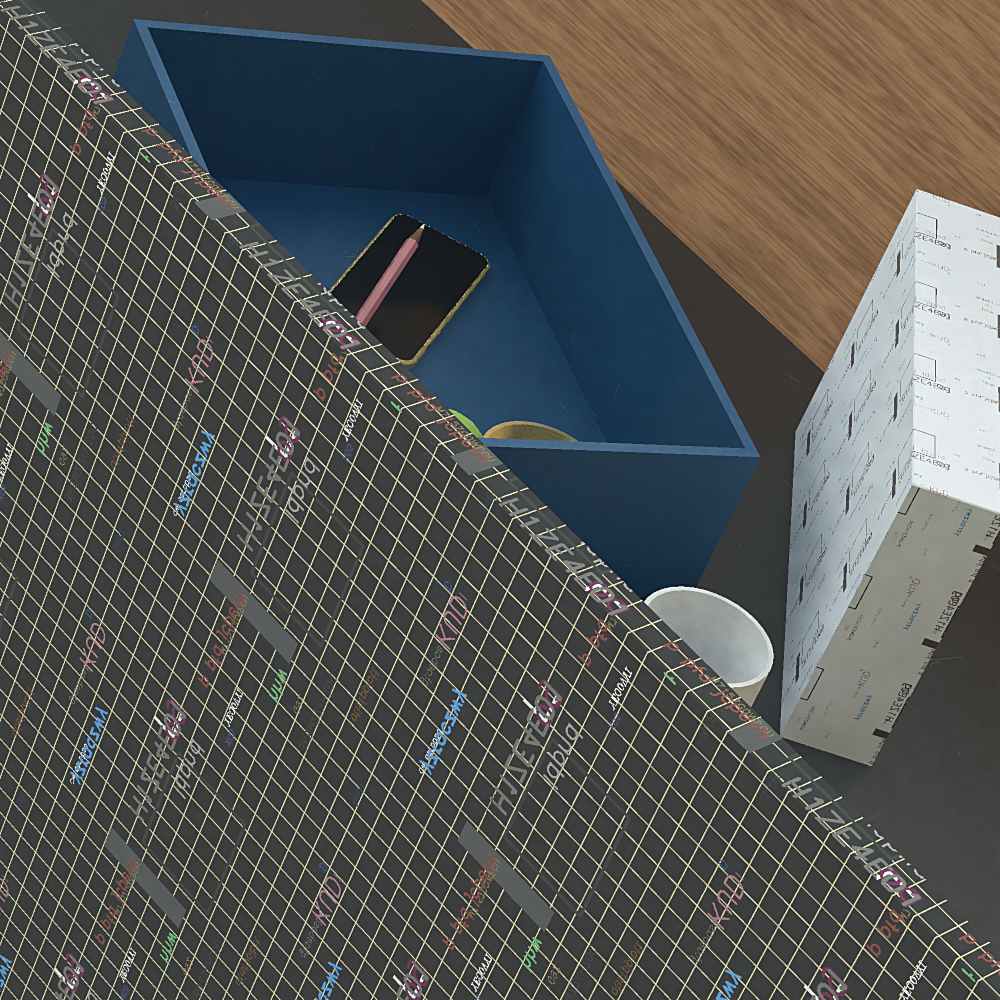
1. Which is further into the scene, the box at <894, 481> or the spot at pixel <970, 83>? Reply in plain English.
Comparing the spot at pixel <970, 83> and the box at <894, 481>, the more distant object is the spot at pixel <970, 83>.
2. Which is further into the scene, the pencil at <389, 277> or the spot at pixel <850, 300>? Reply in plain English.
Comparing the spot at pixel <850, 300> and the pencil at <389, 277>, the more distant object is the spot at pixel <850, 300>.
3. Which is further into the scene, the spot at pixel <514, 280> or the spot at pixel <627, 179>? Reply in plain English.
Comparing the spot at pixel <627, 179> and the spot at pixel <514, 280>, the more distant object is the spot at pixel <627, 179>.
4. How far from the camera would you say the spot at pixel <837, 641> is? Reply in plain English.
Measured from the camera, the spot at pixel <837, 641> is 2.50 m away.
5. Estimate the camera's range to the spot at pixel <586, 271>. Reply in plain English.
From the lens, the spot at pixel <586, 271> is about 2.74 m away.
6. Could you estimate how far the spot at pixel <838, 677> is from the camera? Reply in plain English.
The distance from the camera to the spot at pixel <838, 677> is 2.51 m.
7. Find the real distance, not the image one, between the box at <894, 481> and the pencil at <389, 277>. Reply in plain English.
Between the box at <894, 481> and the pencil at <389, 277>, the distance is 0.40 m.
